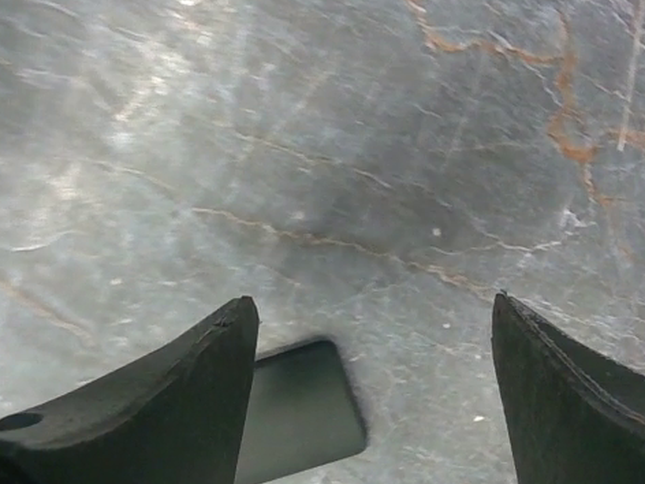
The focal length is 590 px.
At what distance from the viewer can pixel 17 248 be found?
172 mm

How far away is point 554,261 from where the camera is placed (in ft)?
0.556

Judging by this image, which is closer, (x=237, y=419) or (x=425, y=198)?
(x=237, y=419)

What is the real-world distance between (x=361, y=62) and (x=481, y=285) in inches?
2.86

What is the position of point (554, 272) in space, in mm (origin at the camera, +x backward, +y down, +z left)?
(-170, 9, -69)

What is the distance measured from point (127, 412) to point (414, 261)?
0.345ft

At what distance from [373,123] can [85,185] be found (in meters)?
0.080

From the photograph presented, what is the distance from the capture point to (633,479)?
6.5 centimetres

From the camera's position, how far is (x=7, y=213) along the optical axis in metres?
0.169

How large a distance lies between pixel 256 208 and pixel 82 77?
0.056 metres

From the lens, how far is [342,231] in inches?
6.63

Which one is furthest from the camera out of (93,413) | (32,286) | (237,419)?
(32,286)

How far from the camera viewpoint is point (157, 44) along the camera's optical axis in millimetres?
156

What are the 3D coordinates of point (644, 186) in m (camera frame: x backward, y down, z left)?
(-0.163, -0.016, -0.094)

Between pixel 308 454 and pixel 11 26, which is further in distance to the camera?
pixel 308 454

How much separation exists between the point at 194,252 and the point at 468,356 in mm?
87

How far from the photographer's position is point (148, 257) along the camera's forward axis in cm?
17.2

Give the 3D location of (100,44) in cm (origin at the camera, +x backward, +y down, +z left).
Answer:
(-15.7, -5.1, 5.6)

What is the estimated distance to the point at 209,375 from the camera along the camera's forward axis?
111mm

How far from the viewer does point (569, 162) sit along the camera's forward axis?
162mm

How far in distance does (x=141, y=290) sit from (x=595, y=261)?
13.3cm

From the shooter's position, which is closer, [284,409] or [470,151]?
[470,151]

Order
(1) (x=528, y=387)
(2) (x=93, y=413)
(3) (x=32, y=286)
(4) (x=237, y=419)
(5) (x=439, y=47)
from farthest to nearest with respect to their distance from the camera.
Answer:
(3) (x=32, y=286), (5) (x=439, y=47), (4) (x=237, y=419), (1) (x=528, y=387), (2) (x=93, y=413)
